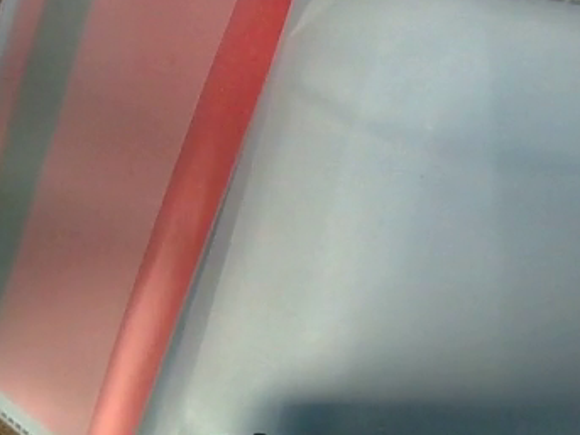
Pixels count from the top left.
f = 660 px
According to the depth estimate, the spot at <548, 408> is 7 cm from the camera.
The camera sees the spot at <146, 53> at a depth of 10 cm.
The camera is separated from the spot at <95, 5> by 11 cm.
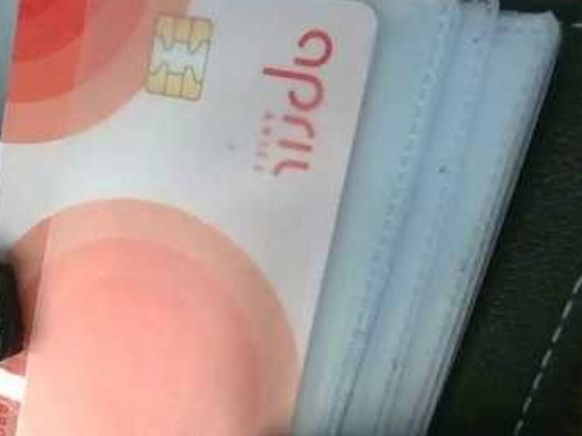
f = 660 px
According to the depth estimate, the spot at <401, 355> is 8 cm from the camera.
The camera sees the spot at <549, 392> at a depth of 8 cm.
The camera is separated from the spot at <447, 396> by 8 cm.
